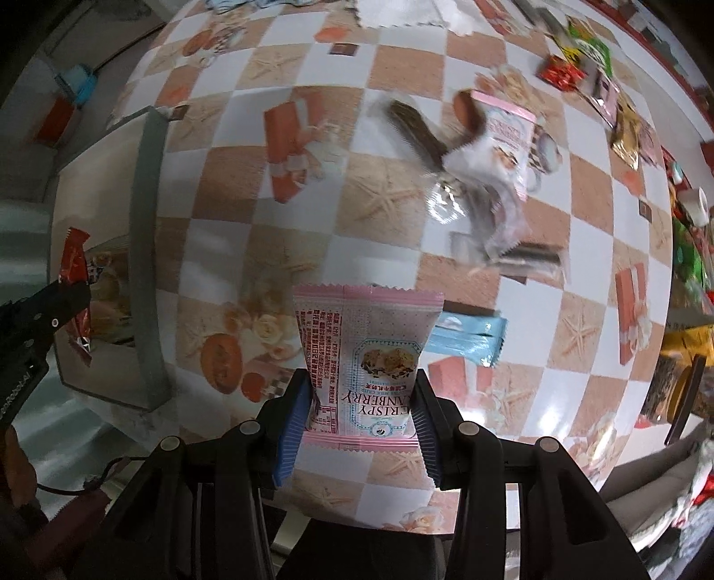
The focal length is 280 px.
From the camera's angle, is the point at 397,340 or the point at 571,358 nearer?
the point at 397,340

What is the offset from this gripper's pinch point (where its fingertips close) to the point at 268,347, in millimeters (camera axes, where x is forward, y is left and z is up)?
(77, 70, 4)

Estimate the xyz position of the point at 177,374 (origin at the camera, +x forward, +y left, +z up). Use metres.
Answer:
(0.219, 0.173, -0.067)

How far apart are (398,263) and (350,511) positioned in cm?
23.6

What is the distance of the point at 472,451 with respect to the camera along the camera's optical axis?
65mm

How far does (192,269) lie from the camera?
8.12 inches

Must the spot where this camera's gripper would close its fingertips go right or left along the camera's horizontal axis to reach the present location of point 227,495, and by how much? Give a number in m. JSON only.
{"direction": "left", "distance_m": 0.032}

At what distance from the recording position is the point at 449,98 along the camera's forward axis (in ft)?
0.581

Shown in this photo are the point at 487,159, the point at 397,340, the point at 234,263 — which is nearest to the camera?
the point at 397,340

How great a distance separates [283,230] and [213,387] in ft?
0.494

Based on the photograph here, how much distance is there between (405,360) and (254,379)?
6.06 inches

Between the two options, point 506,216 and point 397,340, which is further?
point 506,216

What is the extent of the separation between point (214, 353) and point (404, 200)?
20.0 cm

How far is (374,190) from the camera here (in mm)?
194

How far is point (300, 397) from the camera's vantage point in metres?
0.098

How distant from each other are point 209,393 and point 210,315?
73 mm

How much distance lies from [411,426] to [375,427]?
17 millimetres

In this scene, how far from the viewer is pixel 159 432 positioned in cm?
22.5

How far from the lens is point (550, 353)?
0.184 m

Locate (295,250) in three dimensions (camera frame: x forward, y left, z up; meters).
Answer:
(0.201, 0.046, 0.042)

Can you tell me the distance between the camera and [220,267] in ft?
0.679

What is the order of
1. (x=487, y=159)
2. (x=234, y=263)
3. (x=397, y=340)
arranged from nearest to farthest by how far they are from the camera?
(x=397, y=340)
(x=487, y=159)
(x=234, y=263)

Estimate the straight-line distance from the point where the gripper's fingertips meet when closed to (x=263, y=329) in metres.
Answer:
0.107

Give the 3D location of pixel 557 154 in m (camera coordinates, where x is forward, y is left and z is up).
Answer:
(0.169, -0.182, 0.137)

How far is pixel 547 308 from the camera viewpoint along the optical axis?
0.597 ft

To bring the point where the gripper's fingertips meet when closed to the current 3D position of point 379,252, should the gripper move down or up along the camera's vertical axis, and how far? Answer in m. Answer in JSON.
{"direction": "up", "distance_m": 0.074}

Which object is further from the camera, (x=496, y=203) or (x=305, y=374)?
(x=496, y=203)
